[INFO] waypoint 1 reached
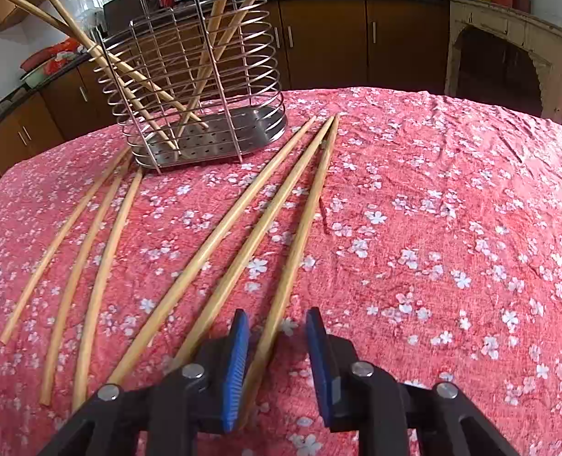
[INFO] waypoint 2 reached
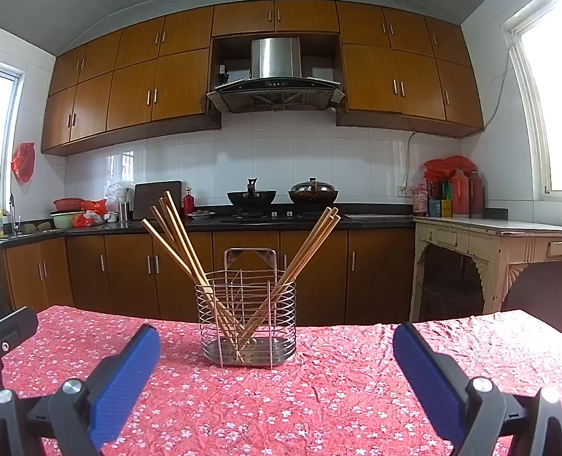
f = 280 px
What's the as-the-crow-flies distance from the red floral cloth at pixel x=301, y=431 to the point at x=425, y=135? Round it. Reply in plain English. Around 235 cm, point to point.
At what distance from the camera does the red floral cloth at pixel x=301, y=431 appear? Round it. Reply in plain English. I'd estimate 25 cm.
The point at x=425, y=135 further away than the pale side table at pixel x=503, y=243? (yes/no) yes
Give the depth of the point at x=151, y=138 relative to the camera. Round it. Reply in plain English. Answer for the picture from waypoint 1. About 25 cm from the camera.
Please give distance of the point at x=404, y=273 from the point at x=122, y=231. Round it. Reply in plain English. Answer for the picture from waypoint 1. 19 cm
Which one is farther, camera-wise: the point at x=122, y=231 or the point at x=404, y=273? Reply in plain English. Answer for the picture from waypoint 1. Farther: the point at x=122, y=231
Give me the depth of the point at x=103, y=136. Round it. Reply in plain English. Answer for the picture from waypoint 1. It's roughly 33 cm from the lens.
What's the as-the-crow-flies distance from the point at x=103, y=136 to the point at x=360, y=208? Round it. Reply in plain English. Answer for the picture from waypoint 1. roughly 37 cm
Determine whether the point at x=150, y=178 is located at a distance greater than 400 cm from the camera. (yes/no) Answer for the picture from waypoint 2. no
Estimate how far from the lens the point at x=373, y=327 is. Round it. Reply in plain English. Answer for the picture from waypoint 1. About 12 cm.
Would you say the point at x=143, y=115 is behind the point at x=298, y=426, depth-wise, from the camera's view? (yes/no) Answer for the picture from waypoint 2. yes
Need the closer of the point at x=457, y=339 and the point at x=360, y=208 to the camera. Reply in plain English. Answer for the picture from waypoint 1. The point at x=457, y=339 is the nearer one.
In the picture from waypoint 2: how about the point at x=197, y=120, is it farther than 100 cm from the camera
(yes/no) yes
